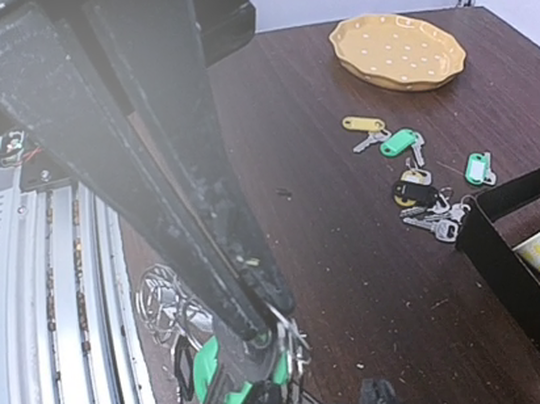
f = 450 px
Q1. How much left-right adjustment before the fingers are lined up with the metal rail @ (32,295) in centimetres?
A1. left by 24.9 cm

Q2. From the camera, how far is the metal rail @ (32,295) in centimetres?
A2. approximately 32.7 cm

